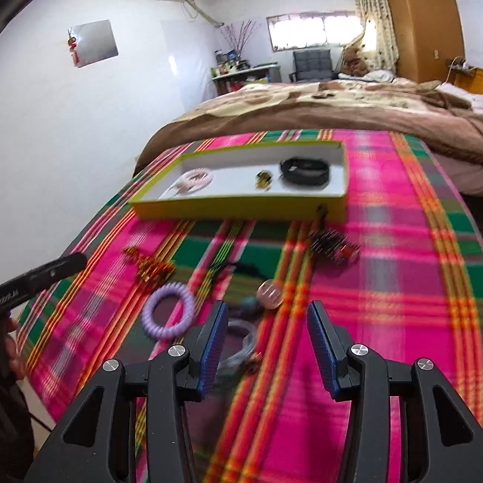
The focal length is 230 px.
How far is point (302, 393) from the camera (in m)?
0.117
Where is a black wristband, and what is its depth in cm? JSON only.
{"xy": [307, 177], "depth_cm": 25.6}
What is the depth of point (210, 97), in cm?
216.6
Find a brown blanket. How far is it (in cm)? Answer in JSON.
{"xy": [429, 114], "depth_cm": 62.1}
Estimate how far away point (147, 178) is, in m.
0.410
